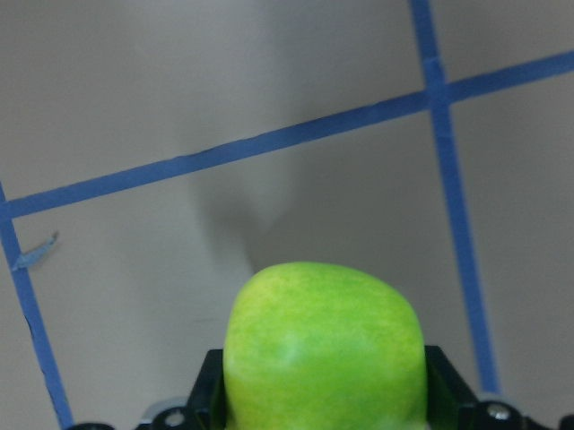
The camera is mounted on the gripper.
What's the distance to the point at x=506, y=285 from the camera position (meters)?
0.217 m

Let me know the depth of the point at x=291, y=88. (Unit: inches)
8.3 in

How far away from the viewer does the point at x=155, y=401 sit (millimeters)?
235 mm

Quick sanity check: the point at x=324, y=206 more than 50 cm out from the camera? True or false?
false

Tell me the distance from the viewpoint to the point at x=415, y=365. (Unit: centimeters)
15.0 cm

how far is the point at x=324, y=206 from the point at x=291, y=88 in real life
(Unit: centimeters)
6.3 cm

